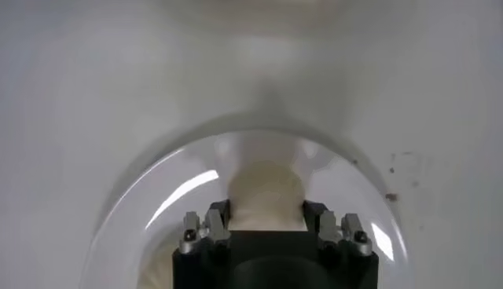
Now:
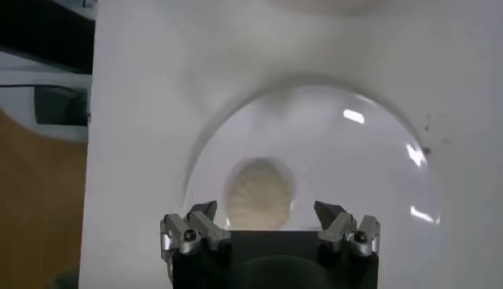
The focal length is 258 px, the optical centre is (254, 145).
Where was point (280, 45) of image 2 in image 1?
[200, 89]
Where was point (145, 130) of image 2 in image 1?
[37, 196]
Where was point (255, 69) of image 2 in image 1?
[171, 118]
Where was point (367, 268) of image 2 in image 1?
on the gripper
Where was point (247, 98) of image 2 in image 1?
[163, 153]
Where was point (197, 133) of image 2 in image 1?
[103, 196]
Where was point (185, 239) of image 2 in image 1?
on the gripper
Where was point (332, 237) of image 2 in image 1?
on the gripper
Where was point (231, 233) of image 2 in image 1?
on the gripper
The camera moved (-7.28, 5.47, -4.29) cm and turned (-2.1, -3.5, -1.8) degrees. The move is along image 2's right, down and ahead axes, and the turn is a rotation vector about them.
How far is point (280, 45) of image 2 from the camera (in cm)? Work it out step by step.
Match in image 1: (200, 89)
Lens distortion: small
Corrected for the turn = (200, 89) rotated by (2.1, 3.5, 1.8) degrees = (218, 78)
Parallax in x = 218 − 280 = -62 px
Pixels from centre = 218 − 254 = -36 px
Depth = (focal length × move right − pixels from centre × move ahead) / parallax = (258 × (-7.28) − (-36) × (-4.29)) / (-62) = (-1878.24 − 154.44) / (-62) = -2032.68 / (-62) = 32.8 cm
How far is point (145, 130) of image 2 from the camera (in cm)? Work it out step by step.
Match in image 1: (37, 196)
Lens distortion: small
Corrected for the turn = (37, 196) rotated by (2.1, 3.5, 1.8) degrees = (63, 178)
Parallax in x = 63 − 145 = -82 px
Pixels from centre = 63 − 254 = -191 px
Depth = (focal length × move right − pixels from centre × move ahead) / parallax = (258 × (-7.28) − (-191) × (-4.29)) / (-82) = (-1878.24 − 819.39) / (-82) = -2697.63 / (-82) = 32.9 cm
